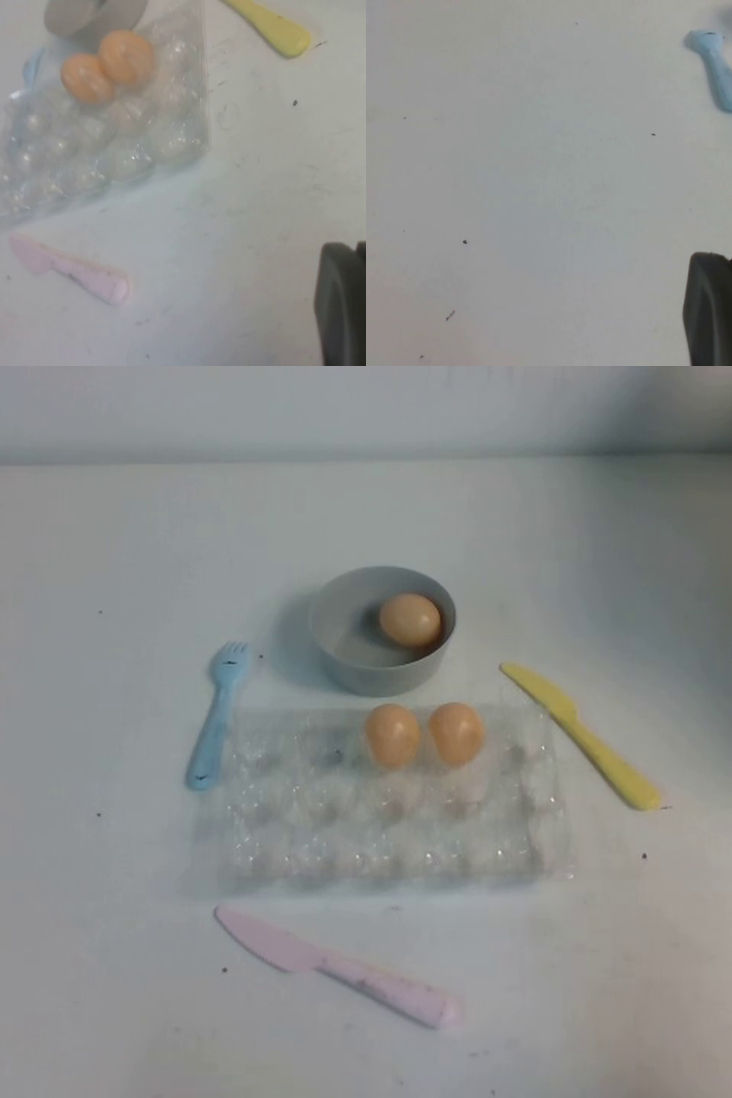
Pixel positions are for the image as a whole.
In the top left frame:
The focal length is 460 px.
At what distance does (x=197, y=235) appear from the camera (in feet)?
1.082

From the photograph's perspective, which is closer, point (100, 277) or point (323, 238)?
point (323, 238)

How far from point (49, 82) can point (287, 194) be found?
13.30 inches

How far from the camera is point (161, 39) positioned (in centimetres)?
42.8

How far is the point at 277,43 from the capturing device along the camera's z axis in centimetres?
35.2

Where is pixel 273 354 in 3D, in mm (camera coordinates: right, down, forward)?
(52, 98, 266)

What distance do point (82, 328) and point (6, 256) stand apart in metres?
0.141

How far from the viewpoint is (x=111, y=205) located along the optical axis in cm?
39.5

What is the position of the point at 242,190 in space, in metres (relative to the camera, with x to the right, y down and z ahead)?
(0.042, 0.006, 0.322)

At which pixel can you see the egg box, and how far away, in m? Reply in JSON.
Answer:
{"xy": [66, 164], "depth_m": 0.444}

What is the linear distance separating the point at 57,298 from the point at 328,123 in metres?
0.258

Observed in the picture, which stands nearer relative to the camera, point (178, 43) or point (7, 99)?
point (178, 43)

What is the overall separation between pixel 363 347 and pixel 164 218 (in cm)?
28.8

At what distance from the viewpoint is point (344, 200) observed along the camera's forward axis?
0.277 m

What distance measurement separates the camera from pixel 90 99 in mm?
434

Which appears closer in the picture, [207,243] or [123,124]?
[207,243]

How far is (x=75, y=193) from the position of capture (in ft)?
1.393

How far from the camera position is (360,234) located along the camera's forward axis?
264 millimetres
